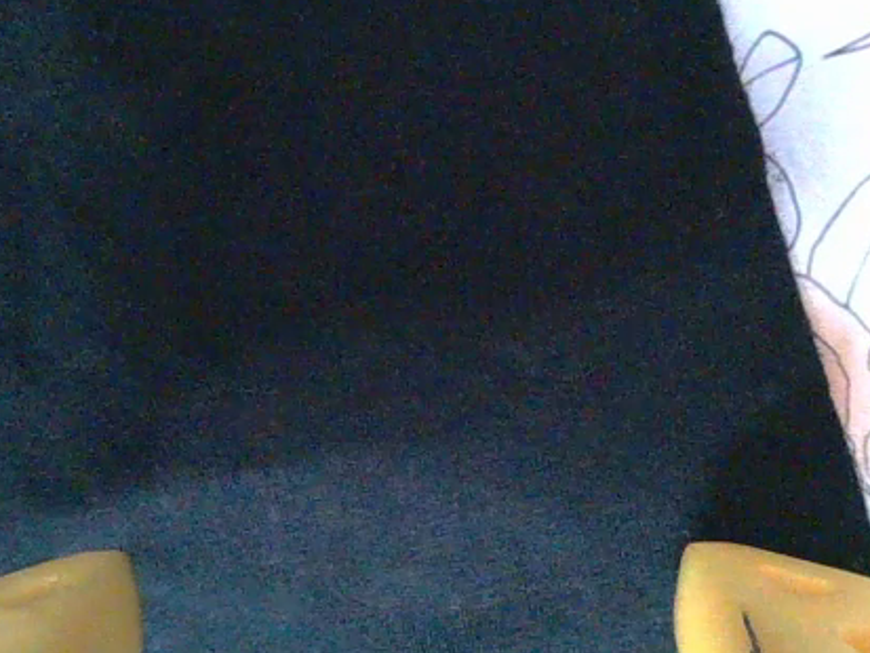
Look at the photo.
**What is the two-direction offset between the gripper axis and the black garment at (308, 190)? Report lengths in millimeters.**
The gripper should go 11 mm left and 40 mm up.

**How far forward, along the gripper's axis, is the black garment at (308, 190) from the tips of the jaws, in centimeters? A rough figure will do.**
Roughly 2 cm.

